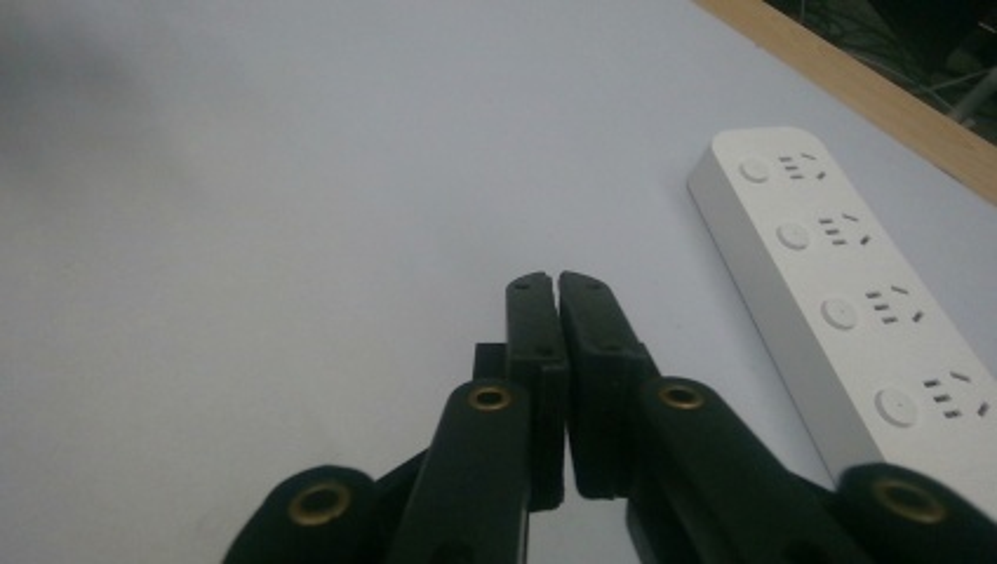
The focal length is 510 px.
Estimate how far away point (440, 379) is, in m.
0.22
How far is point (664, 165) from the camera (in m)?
0.30
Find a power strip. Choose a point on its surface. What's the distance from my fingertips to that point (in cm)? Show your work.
Where the fingertips would meet: pixel (538, 311), depth ≈ 11.2 cm
Power strip: pixel (892, 384), depth ≈ 20.1 cm
Ahead = object depth - fingertip depth = 20.1 - 11.2 = 8.9 cm
Right of the fingertips ≈ 14.8 cm
Down from the fingertips ≈ 3.4 cm
Straight-line distance = √(ahead² + right² + down²) = √(8.9² + 14.8² + 3.4²) = 17.6 cm
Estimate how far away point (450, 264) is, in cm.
24.9
